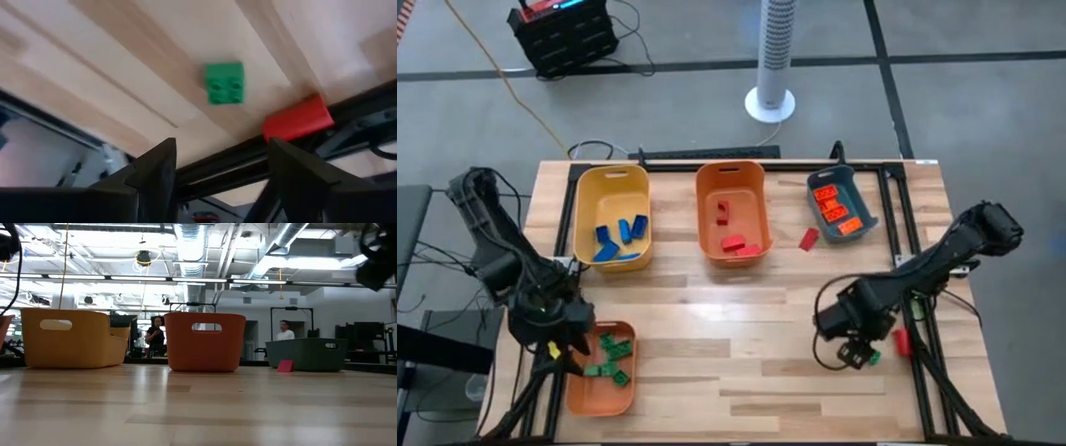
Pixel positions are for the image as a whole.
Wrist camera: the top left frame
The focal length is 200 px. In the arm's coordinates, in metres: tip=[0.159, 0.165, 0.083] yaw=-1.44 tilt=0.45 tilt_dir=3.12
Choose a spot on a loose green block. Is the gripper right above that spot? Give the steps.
Loose green block: pixel (224, 83)
Going straight down, the gripper lands at: (221, 58)
Offset right in the picture ~ 0.005 m
Offset up in the picture ~ -0.016 m
Picture right, in the arm's axes = (cos(yaw), sin(yaw)) = (cos(-1.44), sin(-1.44)) = (0.130, -0.991)
Picture up, in the arm's axes = (-sin(yaw), cos(yaw)) = (0.991, 0.130)
Move = offset right * picture right + offset up * picture up = 0.005 * (0.130, -0.991) + (-0.016) * (0.991, 0.130) = (-0.015, -0.007) m
Target = tip + move = (0.159, 0.165) + (-0.015, -0.007) = (0.144, 0.158) m
Length of the move = sqrt((-0.015)**2 + (-0.007)**2) = 0.017 m
Lined up (within 0.02 m)? 0.017 < 0.02, so yes
